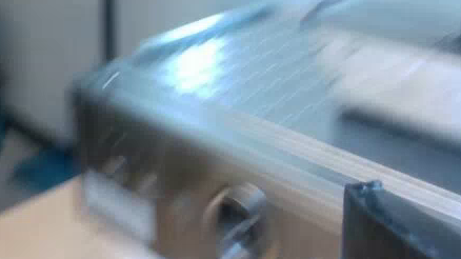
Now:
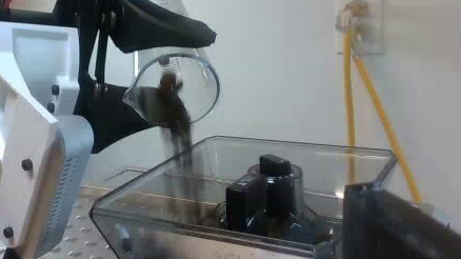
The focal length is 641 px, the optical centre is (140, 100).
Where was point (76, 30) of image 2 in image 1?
out of view
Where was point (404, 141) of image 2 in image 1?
out of view
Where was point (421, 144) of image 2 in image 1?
out of view
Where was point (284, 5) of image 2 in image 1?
out of view
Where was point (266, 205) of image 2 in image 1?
out of view
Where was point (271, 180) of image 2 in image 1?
out of view
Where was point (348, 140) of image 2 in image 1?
out of view
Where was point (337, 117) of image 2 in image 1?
out of view
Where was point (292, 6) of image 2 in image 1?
out of view
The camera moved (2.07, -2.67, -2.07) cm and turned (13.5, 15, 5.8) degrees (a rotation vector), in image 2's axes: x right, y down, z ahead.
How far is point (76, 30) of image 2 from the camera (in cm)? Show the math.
Match in image 1: out of view, so can't triangulate
Estimated depth ≈ 35.8 cm
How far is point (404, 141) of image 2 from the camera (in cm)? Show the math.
Match in image 1: out of view, so can't triangulate
Estimated depth ≈ 112.1 cm
